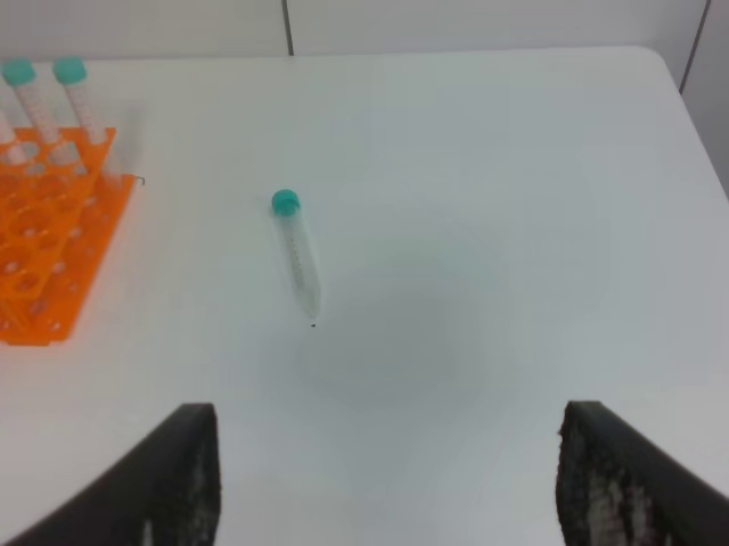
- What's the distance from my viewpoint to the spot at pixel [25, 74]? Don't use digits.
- forty-nine centimetres
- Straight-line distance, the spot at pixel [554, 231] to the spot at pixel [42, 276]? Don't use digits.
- thirty-six centimetres
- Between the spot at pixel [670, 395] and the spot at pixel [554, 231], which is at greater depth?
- the spot at pixel [554, 231]
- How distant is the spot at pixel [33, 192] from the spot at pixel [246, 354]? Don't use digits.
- nineteen centimetres
